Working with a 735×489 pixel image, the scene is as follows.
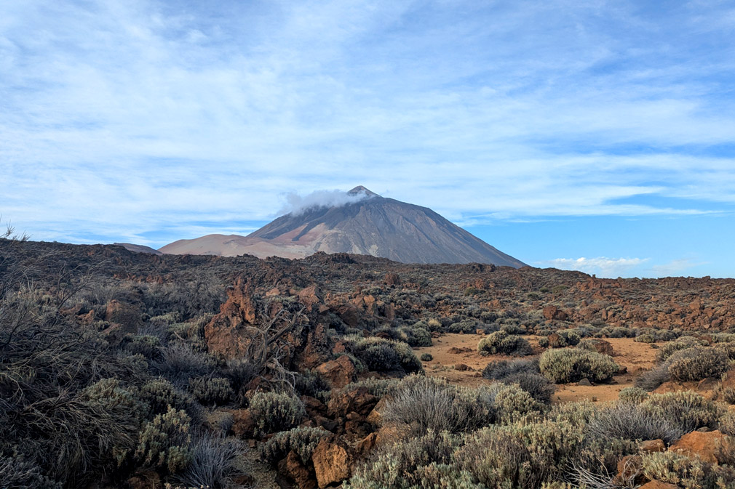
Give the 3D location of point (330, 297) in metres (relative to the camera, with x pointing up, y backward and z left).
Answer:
(-2.69, -21.16, 1.90)

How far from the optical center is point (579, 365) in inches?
331

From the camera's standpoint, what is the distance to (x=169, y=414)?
13.7 ft

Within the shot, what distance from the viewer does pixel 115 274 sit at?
2891 centimetres

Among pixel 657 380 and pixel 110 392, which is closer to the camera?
pixel 110 392

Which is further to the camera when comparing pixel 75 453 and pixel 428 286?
pixel 428 286

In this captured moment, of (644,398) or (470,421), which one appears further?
(644,398)

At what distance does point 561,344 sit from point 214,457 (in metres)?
11.6

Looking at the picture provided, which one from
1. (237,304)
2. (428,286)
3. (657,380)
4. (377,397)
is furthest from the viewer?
(428,286)

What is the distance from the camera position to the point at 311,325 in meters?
8.48

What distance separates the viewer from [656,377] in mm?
7234

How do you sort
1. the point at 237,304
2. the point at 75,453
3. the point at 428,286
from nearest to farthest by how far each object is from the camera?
the point at 75,453, the point at 237,304, the point at 428,286

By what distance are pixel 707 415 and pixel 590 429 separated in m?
1.64

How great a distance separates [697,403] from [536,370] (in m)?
4.21

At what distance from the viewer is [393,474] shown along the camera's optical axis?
301 cm

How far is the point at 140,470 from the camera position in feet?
11.6

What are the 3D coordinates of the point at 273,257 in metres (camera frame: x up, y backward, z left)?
(-1.56, -49.94, 11.16)

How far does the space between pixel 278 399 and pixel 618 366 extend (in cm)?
740

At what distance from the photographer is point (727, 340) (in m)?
12.0

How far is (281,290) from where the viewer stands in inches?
945

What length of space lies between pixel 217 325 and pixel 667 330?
50.7 ft

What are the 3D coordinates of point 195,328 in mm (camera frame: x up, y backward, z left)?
(-1736, -8602, 3539)

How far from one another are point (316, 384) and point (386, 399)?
2.06m
